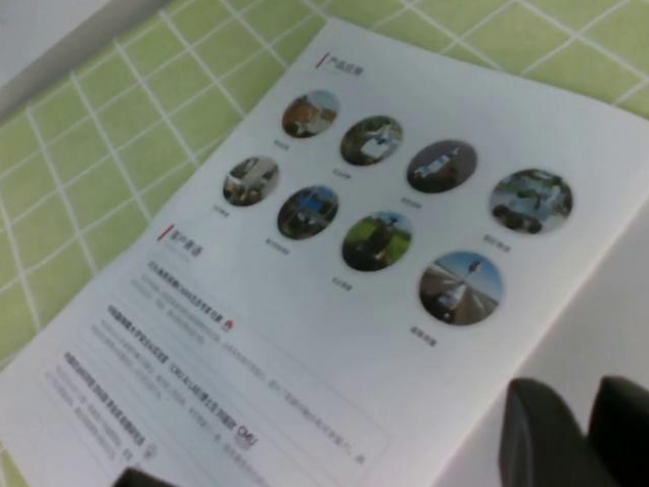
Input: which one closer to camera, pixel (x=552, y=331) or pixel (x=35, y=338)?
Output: pixel (x=552, y=331)
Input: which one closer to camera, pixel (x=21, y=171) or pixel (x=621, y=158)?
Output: pixel (x=621, y=158)
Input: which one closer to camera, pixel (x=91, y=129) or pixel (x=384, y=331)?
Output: pixel (x=384, y=331)
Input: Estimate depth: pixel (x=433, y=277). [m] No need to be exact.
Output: 0.28
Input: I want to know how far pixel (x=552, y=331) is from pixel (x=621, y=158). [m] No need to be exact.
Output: 0.09
